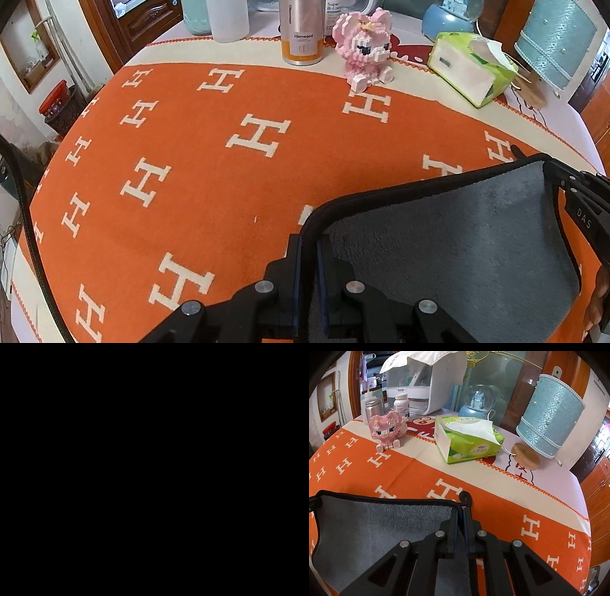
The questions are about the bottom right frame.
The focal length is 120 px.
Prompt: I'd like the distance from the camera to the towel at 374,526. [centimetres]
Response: 11.6 cm

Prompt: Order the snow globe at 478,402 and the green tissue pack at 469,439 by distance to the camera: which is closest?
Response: the green tissue pack

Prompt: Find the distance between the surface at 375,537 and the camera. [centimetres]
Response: 10.7 cm

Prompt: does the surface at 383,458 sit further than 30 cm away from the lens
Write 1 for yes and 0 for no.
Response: 0

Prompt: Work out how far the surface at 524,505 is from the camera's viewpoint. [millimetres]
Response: 202 mm

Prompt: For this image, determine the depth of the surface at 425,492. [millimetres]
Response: 183 mm

